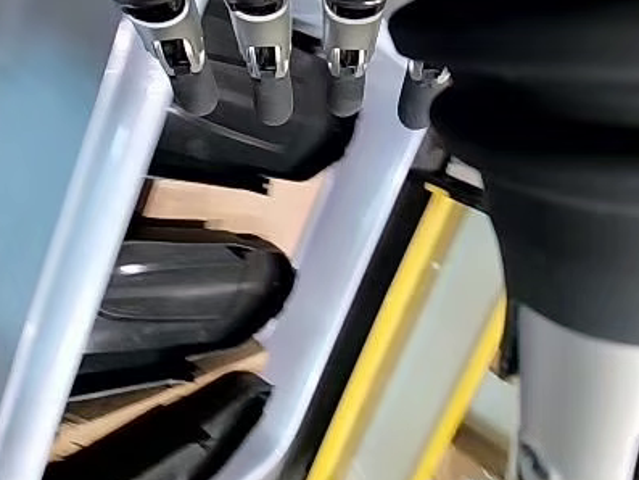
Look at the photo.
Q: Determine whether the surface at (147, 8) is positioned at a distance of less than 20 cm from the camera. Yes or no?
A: Yes
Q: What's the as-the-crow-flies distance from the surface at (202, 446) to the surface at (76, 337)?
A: About 28.2 cm
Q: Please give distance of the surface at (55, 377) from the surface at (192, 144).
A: About 18.3 cm
